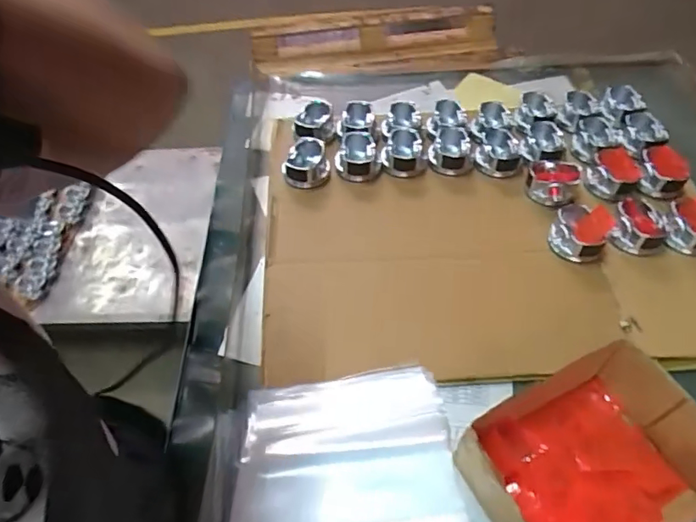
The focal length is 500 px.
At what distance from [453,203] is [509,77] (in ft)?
1.24

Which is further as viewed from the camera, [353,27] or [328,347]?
[353,27]

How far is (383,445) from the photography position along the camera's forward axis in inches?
20.05

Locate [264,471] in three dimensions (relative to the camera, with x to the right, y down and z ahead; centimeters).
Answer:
(-8.1, 20.6, 49.2)

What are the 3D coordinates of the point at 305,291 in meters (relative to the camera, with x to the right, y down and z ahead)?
(-0.057, 0.042, 0.680)

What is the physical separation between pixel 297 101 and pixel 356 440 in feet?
2.10

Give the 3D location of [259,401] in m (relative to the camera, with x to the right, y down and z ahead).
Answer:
(-0.097, 0.154, 0.551)

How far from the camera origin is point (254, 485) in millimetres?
489

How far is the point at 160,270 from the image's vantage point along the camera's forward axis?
60.34 inches

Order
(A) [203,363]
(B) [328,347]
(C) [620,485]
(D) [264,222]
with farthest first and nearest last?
(D) [264,222] → (B) [328,347] → (A) [203,363] → (C) [620,485]

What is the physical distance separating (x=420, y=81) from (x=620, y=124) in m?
0.35

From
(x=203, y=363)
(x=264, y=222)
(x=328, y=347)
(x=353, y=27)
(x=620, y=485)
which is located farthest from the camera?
(x=353, y=27)

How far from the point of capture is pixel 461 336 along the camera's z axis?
65.6 cm

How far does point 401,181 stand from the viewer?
2.514 ft

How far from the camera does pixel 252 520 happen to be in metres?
0.47

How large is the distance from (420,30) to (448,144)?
164.3 centimetres

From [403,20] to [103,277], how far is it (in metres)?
1.57

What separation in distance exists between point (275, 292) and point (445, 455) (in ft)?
0.98

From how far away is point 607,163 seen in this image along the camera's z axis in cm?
72.4

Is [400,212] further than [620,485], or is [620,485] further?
[400,212]

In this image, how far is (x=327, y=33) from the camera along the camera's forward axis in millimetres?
2245

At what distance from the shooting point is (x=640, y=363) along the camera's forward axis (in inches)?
19.70

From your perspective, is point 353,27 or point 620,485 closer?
point 620,485
